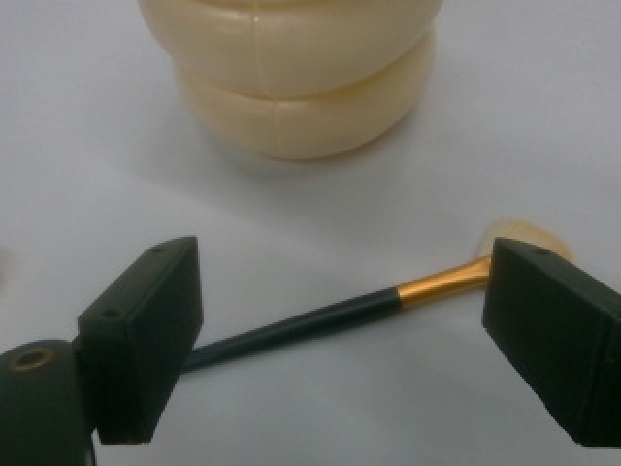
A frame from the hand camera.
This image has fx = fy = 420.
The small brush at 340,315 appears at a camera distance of 0.134 meters.
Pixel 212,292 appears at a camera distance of 0.147 meters.
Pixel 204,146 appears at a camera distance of 0.176 meters.
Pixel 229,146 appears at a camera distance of 0.175 meters.
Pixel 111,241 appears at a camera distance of 0.159 meters.
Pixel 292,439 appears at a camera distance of 0.123 meters.
